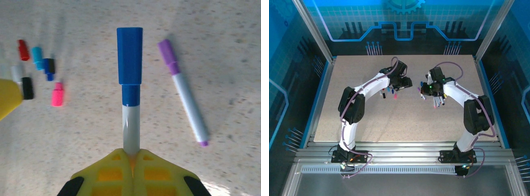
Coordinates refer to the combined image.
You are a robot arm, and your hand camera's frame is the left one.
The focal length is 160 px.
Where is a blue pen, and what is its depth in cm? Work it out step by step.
Position in the image: (131, 122)
Edges: (129, 27), (129, 155)
Size in the image = 155 - 27 = 128 px
True size ~ 6.3 cm
Depth = focal length * true size / size in the image = 160 * 6.3 / 128 = 7.9 cm
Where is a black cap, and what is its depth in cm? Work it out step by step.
Position in the image: (27, 88)
Edges: (26, 76), (28, 99)
Size in the image = sqrt((28 - 26)**2 + (99 - 76)**2) = 23 px
True size ~ 3.9 cm
Depth = focal length * true size / size in the image = 160 * 3.9 / 23 = 27.1 cm
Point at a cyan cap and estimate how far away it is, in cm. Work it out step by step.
Position in the image: (37, 57)
Edges: (36, 46), (38, 70)
Size in the image = sqrt((38 - 36)**2 + (70 - 46)**2) = 24 px
True size ~ 3.7 cm
Depth = focal length * true size / size in the image = 160 * 3.7 / 24 = 24.7 cm
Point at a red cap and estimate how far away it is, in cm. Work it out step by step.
Position in the image: (23, 49)
Edges: (21, 39), (25, 61)
Size in the image = sqrt((25 - 21)**2 + (61 - 39)**2) = 22 px
True size ~ 3.8 cm
Depth = focal length * true size / size in the image = 160 * 3.8 / 22 = 27.6 cm
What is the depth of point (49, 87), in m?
0.255
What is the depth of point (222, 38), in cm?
14.1
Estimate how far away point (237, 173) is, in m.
0.143
